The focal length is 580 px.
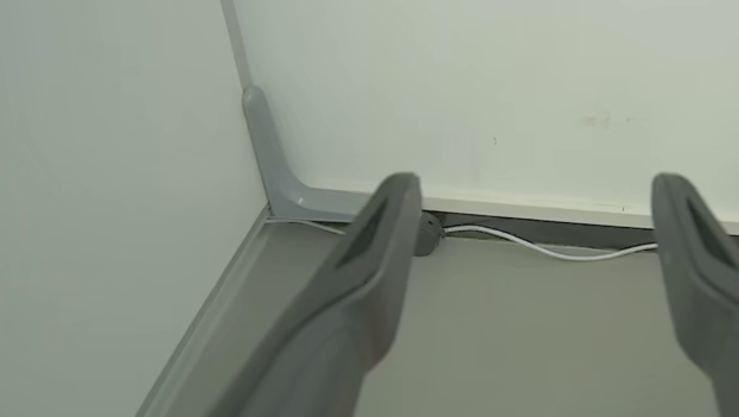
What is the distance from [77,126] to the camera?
0.453 metres

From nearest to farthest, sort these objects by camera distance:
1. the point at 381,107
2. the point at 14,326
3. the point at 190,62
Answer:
the point at 14,326, the point at 190,62, the point at 381,107

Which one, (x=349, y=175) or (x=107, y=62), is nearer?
(x=107, y=62)

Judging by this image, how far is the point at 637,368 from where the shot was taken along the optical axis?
57.5 centimetres

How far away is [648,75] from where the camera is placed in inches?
22.18

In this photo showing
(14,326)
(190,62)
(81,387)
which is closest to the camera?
(14,326)

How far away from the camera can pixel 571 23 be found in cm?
55.2

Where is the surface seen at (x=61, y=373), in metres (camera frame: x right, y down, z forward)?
(-0.208, 0.113, 0.463)

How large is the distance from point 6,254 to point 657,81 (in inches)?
22.34

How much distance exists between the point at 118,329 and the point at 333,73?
1.058ft

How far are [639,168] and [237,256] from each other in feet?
1.537

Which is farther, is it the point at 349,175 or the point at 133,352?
the point at 349,175

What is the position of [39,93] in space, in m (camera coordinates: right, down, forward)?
(-0.207, -0.075, 0.419)

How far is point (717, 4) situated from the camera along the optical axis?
497 mm

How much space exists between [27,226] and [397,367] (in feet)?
1.145

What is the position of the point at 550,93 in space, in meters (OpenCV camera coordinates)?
(0.197, -0.126, 0.607)

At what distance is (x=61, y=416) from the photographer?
18.30 inches

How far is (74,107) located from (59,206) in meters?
0.068

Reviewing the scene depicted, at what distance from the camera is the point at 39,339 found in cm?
44.3

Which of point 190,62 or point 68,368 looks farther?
point 190,62

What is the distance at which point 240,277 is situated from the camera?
0.741 metres

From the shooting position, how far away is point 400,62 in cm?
63.1

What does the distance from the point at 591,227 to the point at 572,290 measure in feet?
0.292
